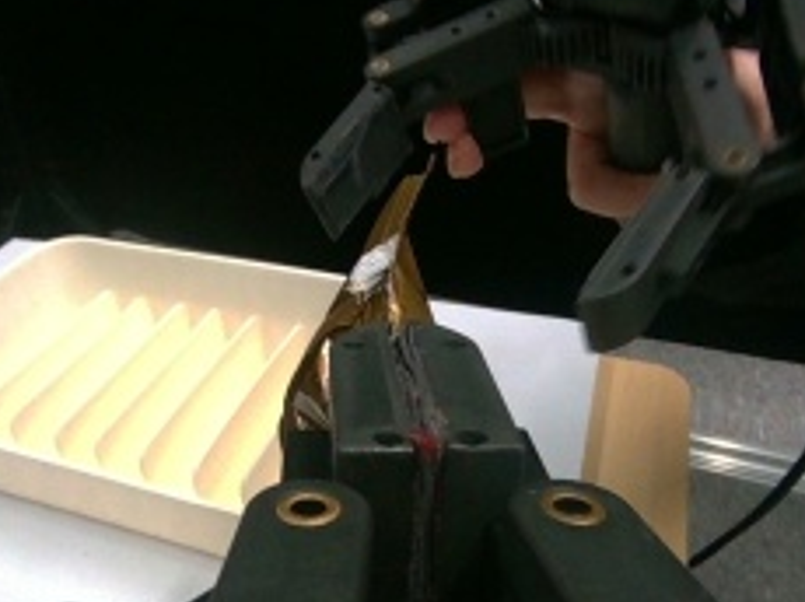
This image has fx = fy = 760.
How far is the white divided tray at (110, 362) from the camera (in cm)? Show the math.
True span: about 16.2 cm
Edge pixels: (69, 510), (148, 245)
Apparent span = sqrt((148 - 69)^2 + (510 - 245)^2) = 277 px
Depth = focal length * true span / apparent span = 760 * 16.2 / 277 = 44.4 cm
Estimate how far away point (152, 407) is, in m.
0.388
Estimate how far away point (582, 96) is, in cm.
24.4
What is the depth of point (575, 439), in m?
0.444
